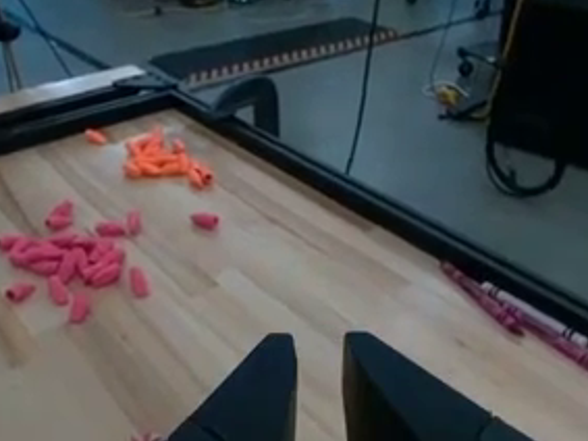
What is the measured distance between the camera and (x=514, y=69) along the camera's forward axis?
2422mm

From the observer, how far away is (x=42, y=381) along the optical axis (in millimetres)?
420

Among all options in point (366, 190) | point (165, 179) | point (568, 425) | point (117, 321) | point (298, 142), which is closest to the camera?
point (568, 425)

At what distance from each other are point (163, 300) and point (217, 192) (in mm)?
169

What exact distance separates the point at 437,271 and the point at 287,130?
228.7 centimetres

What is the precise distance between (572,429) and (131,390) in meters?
0.26

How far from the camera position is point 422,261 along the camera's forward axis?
54.0 cm

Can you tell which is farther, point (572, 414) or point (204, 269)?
point (204, 269)

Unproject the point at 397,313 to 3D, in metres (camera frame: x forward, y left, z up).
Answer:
(0.485, -0.073, -0.066)

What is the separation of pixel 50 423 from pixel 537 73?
2.31 m

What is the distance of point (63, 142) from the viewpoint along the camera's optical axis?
0.74 m

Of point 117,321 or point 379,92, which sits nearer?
point 117,321

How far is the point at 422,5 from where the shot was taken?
4370 mm

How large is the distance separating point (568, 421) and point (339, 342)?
5.76 inches

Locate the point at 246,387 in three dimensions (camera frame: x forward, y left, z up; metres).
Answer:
(0.081, 0.006, -0.020)

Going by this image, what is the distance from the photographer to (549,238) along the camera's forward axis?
206.4cm

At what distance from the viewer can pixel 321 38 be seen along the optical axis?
375.5 cm

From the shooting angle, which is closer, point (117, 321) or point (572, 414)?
point (572, 414)

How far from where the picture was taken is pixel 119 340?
0.46 metres

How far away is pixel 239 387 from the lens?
81 millimetres

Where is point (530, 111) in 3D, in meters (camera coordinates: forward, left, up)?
(2.434, -0.831, 0.383)

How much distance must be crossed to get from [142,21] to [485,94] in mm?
2147

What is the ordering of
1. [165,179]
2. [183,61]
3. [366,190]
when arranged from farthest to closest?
[183,61], [165,179], [366,190]
